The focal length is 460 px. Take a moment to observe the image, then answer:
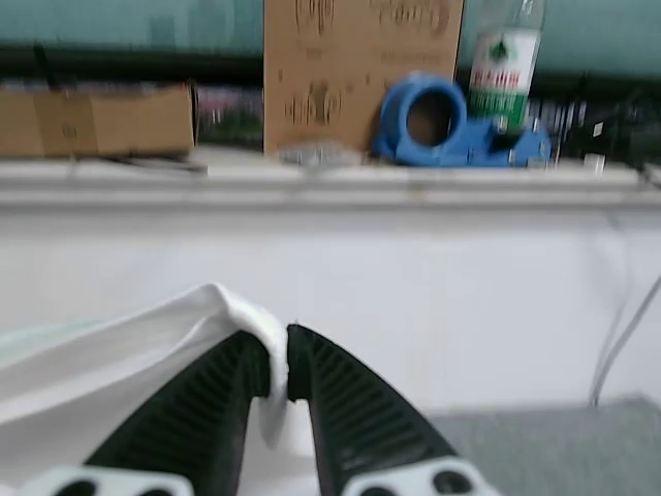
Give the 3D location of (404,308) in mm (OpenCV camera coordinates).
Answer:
(68, 62, 483)

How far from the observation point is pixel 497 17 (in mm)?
448

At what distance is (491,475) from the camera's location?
1.387 feet

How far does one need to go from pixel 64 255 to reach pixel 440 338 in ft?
1.23

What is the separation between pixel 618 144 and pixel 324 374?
0.51m

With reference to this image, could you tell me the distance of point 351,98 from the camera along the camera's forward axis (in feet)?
1.50

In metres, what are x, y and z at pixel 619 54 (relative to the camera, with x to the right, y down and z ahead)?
(0.398, -0.275, 0.661)

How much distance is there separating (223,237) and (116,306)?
0.12 metres

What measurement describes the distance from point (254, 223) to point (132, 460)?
0.36 metres

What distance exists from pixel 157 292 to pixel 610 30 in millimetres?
683

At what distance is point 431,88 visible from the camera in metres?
0.44

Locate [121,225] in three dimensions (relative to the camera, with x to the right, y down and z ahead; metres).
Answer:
(-0.193, -0.020, 0.416)

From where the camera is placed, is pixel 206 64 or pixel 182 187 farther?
pixel 206 64

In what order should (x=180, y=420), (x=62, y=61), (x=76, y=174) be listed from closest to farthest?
(x=180, y=420)
(x=76, y=174)
(x=62, y=61)

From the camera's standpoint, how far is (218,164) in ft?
1.36

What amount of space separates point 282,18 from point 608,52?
49.4 cm

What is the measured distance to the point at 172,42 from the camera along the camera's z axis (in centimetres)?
60.7

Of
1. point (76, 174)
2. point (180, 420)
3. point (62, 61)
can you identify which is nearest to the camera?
point (180, 420)

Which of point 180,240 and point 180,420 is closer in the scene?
point 180,420

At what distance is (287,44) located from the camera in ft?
1.43

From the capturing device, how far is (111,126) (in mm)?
397

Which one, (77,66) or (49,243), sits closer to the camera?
(49,243)

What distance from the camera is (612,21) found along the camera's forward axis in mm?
646
